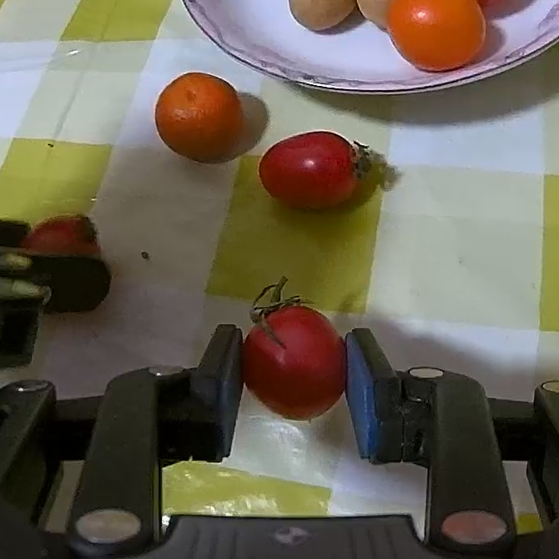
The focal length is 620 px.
**If objects are stored in an array ordered by image column, with index 0 at the left, which gets the last index: the orange fruit seen at (198, 110) or the small red tomato seen at (291, 350)?**
the small red tomato

**Which side of the orange fruit seen at (198, 110) is the small red tomato seen at (291, 350) not on, right or left?**
left

